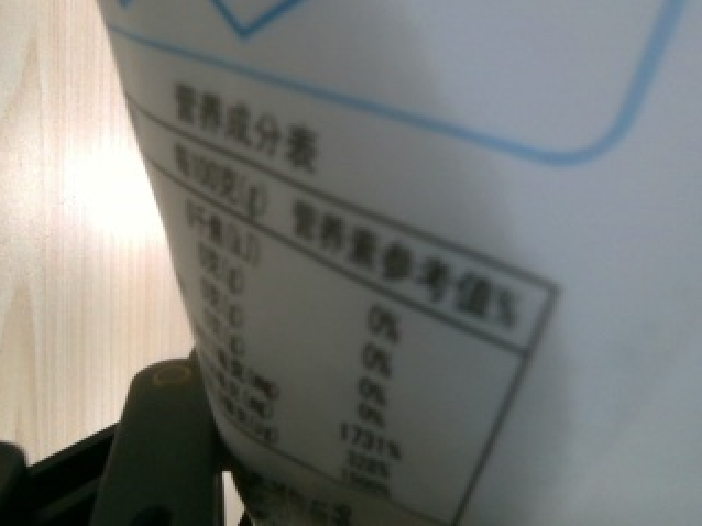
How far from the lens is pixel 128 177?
230 mm

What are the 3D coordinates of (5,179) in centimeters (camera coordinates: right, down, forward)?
(-11.4, -2.8, 15.2)

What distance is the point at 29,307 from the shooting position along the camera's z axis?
166 millimetres

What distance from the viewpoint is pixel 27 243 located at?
164mm

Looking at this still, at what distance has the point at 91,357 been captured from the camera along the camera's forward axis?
205mm

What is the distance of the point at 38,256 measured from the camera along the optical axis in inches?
6.68

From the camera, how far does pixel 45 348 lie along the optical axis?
6.91 inches

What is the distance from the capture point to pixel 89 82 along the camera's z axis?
19.5 centimetres

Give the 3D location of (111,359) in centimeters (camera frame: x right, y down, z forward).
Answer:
(-11.4, 4.6, 22.1)

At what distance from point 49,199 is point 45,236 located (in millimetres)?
14

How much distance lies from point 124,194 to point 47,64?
0.226ft

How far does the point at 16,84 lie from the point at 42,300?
0.250 feet

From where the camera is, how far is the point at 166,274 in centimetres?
27.7

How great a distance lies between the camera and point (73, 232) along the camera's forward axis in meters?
0.189

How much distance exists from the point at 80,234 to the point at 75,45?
0.076m

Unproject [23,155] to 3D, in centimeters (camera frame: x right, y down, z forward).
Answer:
(-11.4, -3.7, 15.9)

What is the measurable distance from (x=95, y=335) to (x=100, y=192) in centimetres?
6.4
